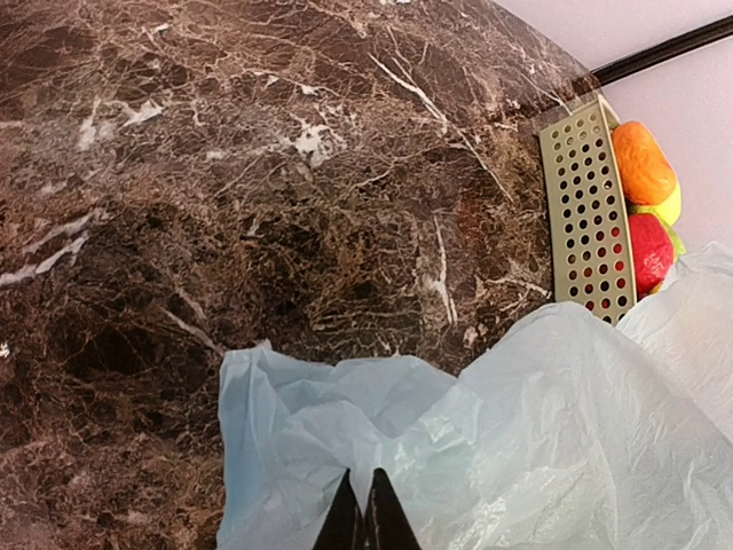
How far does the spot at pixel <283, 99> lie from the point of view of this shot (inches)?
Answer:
8in
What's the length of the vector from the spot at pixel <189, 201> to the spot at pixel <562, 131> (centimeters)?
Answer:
35cm
